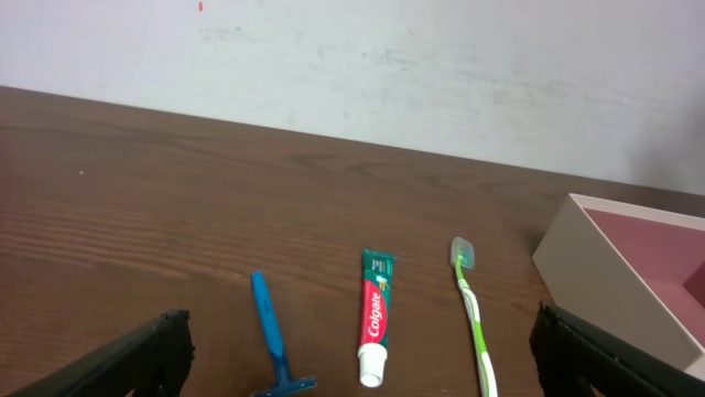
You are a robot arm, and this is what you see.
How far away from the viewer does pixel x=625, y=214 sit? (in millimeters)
Approx. 375 millimeters
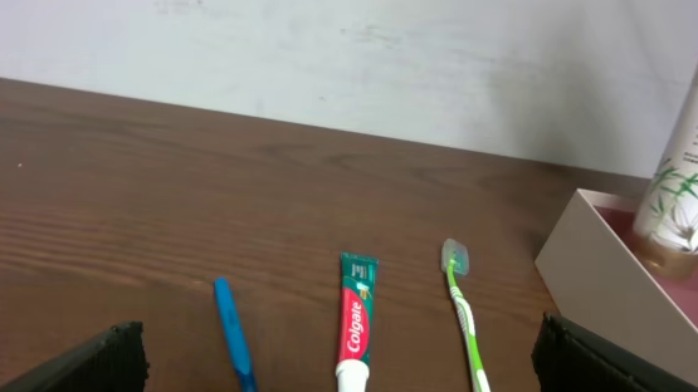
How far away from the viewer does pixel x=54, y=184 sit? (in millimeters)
Approx. 380 millimeters
